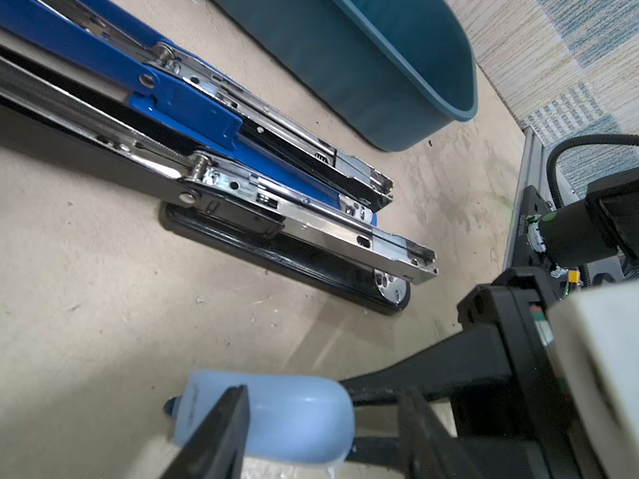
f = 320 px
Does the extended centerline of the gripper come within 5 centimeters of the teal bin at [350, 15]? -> No.
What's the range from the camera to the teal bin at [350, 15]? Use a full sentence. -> The depth of the teal bin at [350, 15] is 17.6 centimeters.
